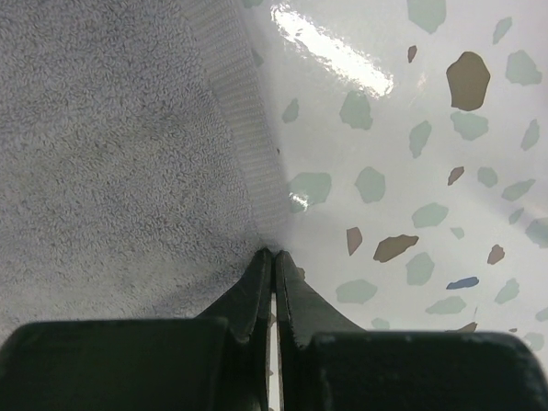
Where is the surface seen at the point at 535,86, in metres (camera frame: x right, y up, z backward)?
(0.097, 0.044, -0.133)

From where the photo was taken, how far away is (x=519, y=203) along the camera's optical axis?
15.6 cm

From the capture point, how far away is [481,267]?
17.0 centimetres

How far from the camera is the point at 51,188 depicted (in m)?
0.13

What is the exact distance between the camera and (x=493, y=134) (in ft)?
0.46

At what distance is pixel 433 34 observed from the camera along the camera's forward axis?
0.396 ft

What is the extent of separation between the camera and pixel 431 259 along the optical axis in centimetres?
16.4

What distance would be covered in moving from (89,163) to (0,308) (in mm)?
74

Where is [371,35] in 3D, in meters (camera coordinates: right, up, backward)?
(0.032, 0.055, -0.118)

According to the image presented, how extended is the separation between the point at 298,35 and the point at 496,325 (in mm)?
178

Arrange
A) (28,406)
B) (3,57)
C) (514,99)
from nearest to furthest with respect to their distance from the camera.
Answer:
(28,406) < (3,57) < (514,99)

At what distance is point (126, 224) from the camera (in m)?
0.14

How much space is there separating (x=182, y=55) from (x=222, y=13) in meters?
0.02

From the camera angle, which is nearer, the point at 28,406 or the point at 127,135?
the point at 28,406

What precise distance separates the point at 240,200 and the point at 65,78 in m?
0.07

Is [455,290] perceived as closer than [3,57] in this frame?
No

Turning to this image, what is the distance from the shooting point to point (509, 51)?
0.414 ft

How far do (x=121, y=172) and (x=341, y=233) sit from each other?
0.09 meters

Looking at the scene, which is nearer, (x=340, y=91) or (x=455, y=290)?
(x=340, y=91)

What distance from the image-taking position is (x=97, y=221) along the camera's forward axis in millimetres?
140

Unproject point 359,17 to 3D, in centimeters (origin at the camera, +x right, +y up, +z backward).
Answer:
(2.7, 6.0, -11.6)

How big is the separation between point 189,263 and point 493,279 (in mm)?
146

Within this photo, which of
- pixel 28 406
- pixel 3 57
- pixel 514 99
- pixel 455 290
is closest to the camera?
pixel 28 406
